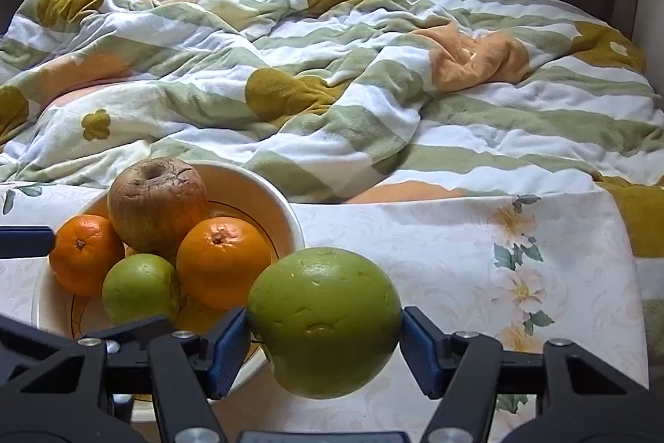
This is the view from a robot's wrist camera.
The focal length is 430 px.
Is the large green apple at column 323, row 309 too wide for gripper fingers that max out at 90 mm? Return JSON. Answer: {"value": false}
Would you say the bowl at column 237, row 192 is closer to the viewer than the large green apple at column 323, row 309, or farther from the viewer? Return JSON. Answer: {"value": "farther"}
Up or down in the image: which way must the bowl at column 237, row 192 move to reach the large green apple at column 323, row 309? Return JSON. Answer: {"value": "down"}
